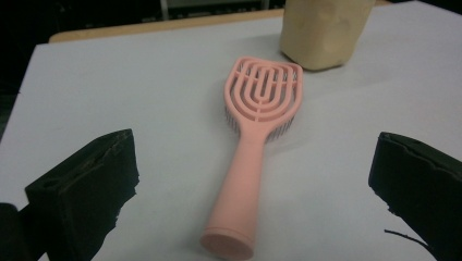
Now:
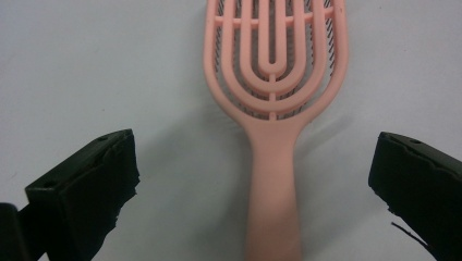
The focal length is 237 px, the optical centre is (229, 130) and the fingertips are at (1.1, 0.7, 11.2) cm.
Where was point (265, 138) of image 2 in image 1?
[249, 130]
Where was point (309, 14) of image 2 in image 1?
[285, 82]
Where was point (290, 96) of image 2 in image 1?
[268, 112]
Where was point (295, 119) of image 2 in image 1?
[269, 123]
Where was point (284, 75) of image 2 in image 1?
[267, 102]
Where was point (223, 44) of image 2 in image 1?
[237, 83]
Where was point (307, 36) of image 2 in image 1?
[282, 90]
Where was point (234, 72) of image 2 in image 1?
[240, 96]
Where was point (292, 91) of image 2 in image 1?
[270, 110]
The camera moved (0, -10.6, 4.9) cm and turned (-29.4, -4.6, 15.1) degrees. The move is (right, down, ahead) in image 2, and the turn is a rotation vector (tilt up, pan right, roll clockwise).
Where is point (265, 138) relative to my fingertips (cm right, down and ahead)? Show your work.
Match in image 1: (249, 130)
Lens distortion: small
Without the rotation = (249, 130) rotated by (29.4, 4.6, -15.1) degrees = (254, -12)
Shift in y = -12 - 138 = -150 px
Pixels from centre = -12 - 130 = -142 px
Depth = (focal length × move down - pixels from centre × move ahead) / shift = (237 × (-10.6) - (-142) × 4.9) / (-150) = (-2512.2 - (-695.8)) / (-150) = -1816.4 / (-150) = 12.1 cm
Right of the camera = (x - centre x) × depth / focal length = (265 - 229) × 12.1 / 237 = 1.8 cm
Down from the camera = (y - centre y) × depth / focal length = (138 - 130) × 12.1 / 237 = 0.4 cm
From the fingertips = (right, down, depth) - fingertips = (1.8, 0.4, 12.1) - (1.1, 0.7, 11.2) = (0.7, -0.3, 0.9) cm
If I closed now, would that point be between the fingertips? maybe
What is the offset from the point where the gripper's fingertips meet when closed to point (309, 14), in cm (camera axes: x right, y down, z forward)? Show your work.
Match in image 1: (285, 82)
Lens distortion: small
Without the rotation = (285, 82) rotated by (29.4, 4.6, -15.1) degrees = (288, -100)
Shift in y = -100 - 14 = -114 px
Pixels from centre = -100 - 130 = -230 px
Depth = (focal length × move down - pixels from centre × move ahead) / shift = (237 × (-10.6) - (-230) × 4.9) / (-114) = (-2512.2 - (-1127)) / (-114) = -1385.2 / (-114) = 12.2 cm
Right of the camera = (x - centre x) × depth / focal length = (309 - 229) × 12.2 / 237 = 4.1 cm
Down from the camera = (y - centre y) × depth / focal length = (14 - 130) × 12.2 / 237 = -6.0 cm
From the fingertips = (right, down, depth) - fingertips = (4.1, -6.0, 12.2) - (1.1, 0.7, 11.2) = (3.0, -6.7, 1.0) cm
If I closed now, would that point be between the fingertips? no
